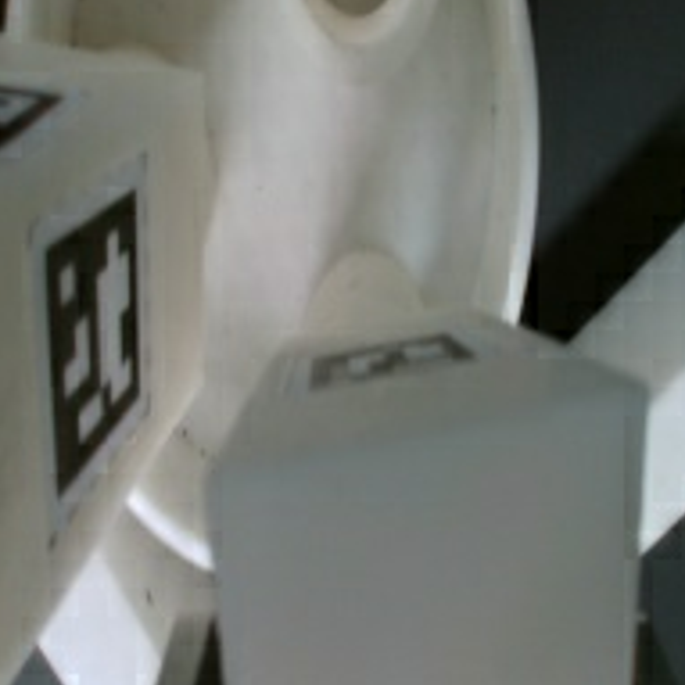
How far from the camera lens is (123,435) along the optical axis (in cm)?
8.9

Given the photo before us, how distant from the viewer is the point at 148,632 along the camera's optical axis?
0.132 metres

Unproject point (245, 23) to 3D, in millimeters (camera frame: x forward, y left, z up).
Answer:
(122, 20, 38)

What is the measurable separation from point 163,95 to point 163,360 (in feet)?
0.083

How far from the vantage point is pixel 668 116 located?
141 millimetres

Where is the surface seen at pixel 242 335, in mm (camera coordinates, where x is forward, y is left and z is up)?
(135, 24, 1)

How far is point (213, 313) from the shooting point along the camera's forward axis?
13.4 centimetres

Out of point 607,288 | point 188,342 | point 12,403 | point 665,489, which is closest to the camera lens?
point 12,403

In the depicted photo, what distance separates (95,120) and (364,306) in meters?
0.057

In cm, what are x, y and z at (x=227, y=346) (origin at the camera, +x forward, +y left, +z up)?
(13.5, 2.7, 0.0)

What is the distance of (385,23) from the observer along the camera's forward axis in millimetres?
119

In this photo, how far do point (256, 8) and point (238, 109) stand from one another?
0.012 m

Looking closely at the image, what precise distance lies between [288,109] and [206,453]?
0.050 meters

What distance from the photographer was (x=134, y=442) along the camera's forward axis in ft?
0.303

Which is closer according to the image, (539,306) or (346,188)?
(346,188)

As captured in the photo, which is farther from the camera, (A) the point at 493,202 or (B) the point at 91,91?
(A) the point at 493,202

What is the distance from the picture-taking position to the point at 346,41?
120 millimetres

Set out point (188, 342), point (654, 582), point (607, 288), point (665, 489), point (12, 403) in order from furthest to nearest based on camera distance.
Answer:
point (654, 582)
point (607, 288)
point (665, 489)
point (188, 342)
point (12, 403)

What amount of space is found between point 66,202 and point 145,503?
6.4 cm

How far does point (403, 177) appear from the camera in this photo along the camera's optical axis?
128 mm

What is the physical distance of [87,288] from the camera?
0.078 metres

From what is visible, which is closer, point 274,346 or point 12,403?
point 12,403
